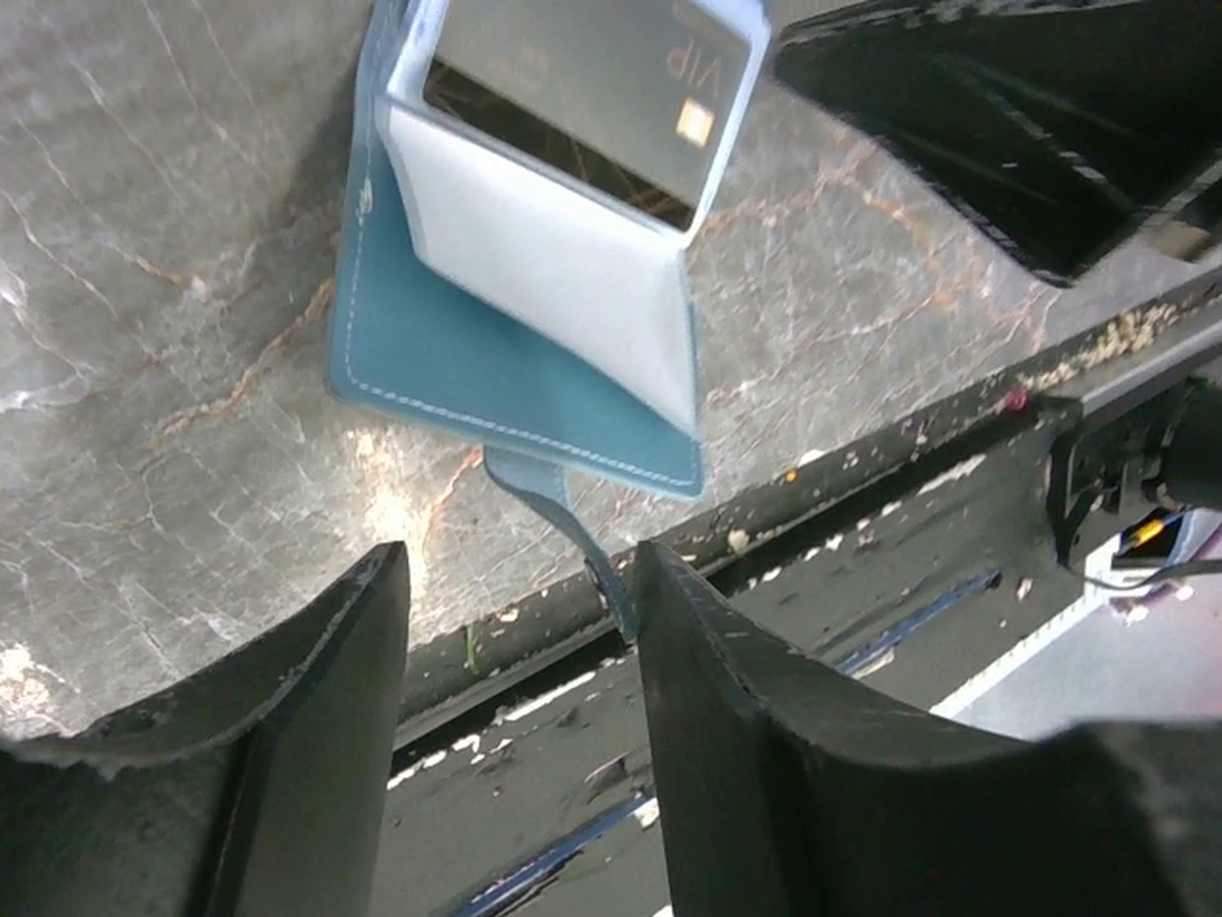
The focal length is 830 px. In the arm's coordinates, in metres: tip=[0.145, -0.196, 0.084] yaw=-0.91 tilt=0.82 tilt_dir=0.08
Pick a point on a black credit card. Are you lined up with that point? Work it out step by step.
Black credit card: pixel (594, 81)
Going straight down, the gripper lands at: (375, 476)
Error right in the picture ≈ 0.055 m
Error up in the picture ≈ 0.097 m
Picture right, in the arm's axes = (cos(yaw), sin(yaw)) = (cos(-0.91), sin(-0.91)) = (0.614, -0.790)
Picture up, in the arm's axes = (-sin(yaw), cos(yaw)) = (0.790, 0.614)
Move = error right × picture right + error up × picture up = 0.055 × (0.614, -0.790) + 0.097 × (0.790, 0.614) = (0.110, 0.016) m
Goal = tip + move = (0.145, -0.196) + (0.110, 0.016) = (0.255, -0.180) m
Length of the move = √(0.110² + 0.016²) = 0.111 m
Lined up (within 0.02 m)? 0.111 ≥ 0.02, so no
